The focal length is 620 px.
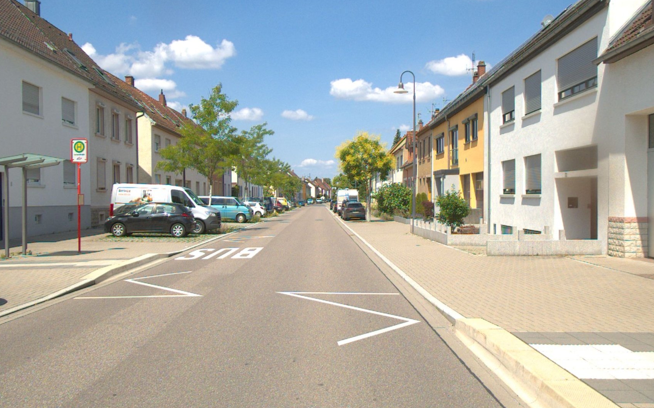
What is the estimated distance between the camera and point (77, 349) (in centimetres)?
659

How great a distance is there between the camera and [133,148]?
4050 cm

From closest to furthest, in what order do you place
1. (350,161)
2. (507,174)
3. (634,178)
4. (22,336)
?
(22,336)
(634,178)
(507,174)
(350,161)

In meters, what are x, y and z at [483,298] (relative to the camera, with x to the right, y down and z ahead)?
(2.43, 1.41, 9.65)

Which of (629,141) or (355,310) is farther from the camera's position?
(629,141)

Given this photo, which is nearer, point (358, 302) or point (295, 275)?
point (358, 302)

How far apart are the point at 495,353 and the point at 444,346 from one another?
0.65 m

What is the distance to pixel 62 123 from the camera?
95.9 feet

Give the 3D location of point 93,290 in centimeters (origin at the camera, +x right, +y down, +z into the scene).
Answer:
(-432, 152, 1148)

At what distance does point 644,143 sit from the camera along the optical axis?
1552cm

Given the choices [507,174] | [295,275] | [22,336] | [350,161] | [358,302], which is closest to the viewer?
[22,336]

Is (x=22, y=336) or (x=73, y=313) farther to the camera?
(x=73, y=313)

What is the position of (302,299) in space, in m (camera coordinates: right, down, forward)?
(-0.40, 1.45, 9.81)

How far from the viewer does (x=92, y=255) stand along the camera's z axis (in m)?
17.9

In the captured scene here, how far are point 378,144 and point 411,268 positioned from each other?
30.1 metres

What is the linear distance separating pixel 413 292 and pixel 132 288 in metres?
5.14

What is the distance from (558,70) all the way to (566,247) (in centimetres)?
677

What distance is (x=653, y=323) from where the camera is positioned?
729 centimetres

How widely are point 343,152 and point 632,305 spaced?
118 feet

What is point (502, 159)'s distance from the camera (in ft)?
88.9

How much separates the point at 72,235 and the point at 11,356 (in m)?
23.3

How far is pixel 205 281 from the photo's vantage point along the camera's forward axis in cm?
1232

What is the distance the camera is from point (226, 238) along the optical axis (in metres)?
27.1
